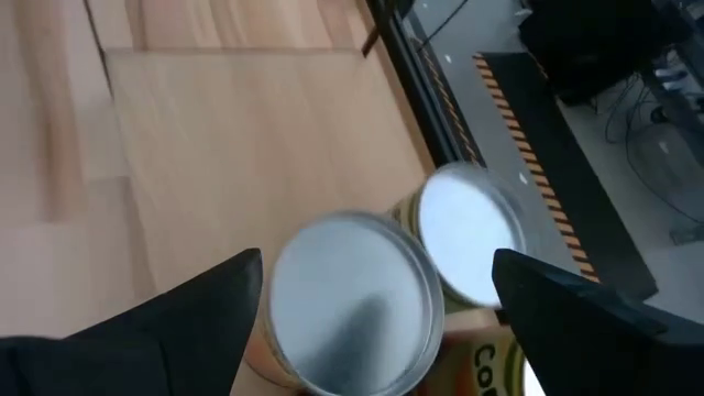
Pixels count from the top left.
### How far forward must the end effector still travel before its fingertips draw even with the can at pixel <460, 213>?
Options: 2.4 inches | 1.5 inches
2.4 inches

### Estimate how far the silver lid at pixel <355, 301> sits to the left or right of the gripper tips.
Left by 0.3 inches

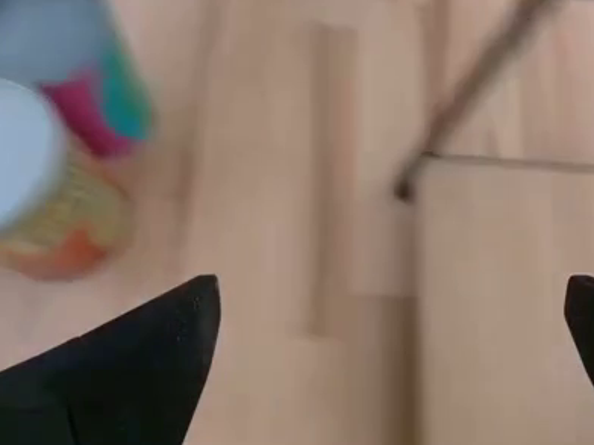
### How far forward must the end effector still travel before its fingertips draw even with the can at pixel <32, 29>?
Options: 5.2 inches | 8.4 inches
5.2 inches

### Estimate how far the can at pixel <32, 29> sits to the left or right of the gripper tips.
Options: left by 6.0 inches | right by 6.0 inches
left by 6.0 inches

